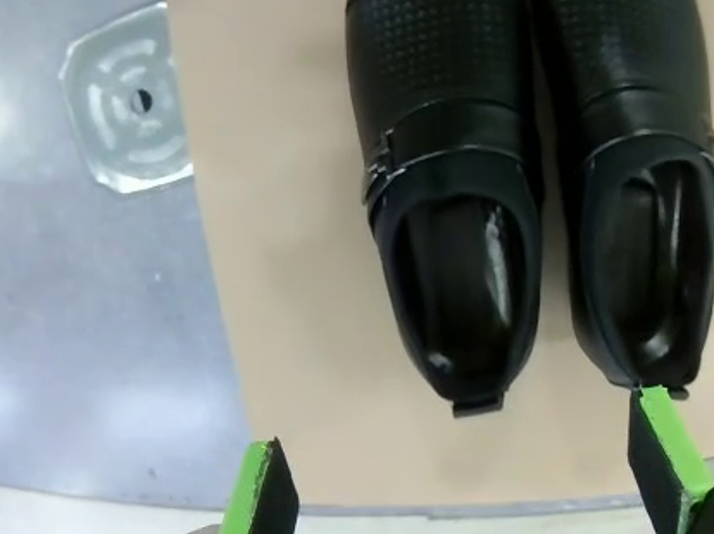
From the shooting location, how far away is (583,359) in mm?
364

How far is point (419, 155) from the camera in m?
0.247

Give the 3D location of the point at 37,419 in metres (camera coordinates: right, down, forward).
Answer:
(-0.970, 0.462, 1.692)

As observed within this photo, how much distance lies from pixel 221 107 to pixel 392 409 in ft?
0.701

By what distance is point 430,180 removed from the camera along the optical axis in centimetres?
24.2

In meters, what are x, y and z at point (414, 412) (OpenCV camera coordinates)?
(0.037, 0.093, 0.393)

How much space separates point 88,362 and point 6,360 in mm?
315

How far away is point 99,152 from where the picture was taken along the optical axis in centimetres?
89.6

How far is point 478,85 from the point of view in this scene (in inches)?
9.68

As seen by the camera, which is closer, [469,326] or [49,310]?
[469,326]

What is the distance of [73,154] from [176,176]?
601 mm

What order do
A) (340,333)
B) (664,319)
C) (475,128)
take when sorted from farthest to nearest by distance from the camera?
1. (340,333)
2. (664,319)
3. (475,128)

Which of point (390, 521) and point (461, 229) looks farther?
point (390, 521)

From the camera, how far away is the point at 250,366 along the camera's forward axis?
0.398 meters

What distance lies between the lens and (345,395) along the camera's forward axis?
0.395m

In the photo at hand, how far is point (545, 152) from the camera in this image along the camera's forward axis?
0.316 metres

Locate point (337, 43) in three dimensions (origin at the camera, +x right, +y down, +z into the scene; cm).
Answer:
(-1.1, -12.0, 32.1)

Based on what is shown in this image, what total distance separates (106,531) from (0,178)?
1.156 meters

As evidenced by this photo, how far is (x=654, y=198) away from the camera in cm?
25.3

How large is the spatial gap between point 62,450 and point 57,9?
1272 millimetres

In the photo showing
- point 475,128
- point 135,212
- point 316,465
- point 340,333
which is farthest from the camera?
point 135,212

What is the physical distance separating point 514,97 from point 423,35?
4.9 cm

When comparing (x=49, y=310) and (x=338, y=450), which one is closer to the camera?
(x=338, y=450)
